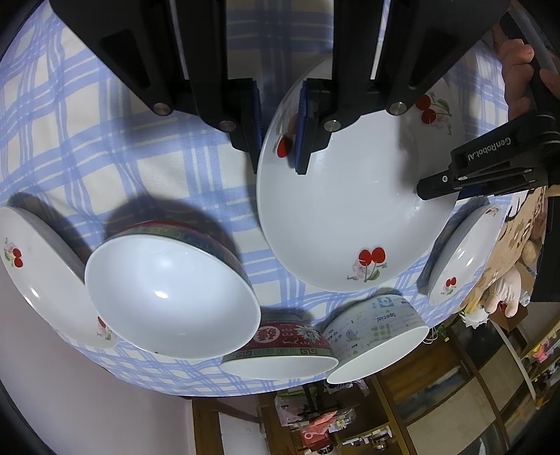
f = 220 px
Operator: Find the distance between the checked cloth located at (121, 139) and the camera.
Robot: About 0.095m.
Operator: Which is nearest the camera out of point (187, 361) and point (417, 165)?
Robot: Point (417, 165).
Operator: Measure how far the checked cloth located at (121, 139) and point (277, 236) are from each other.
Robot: About 0.113m.
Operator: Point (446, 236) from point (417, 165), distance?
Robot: About 0.133m.
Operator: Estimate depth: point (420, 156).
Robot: About 0.150m.
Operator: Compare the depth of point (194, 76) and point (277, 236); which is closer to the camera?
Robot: Point (194, 76).
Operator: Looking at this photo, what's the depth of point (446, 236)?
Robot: About 0.217m.
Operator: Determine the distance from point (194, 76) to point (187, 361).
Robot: About 0.288m.
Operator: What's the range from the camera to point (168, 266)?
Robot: About 0.140m.
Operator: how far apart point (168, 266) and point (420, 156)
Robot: About 0.220m.
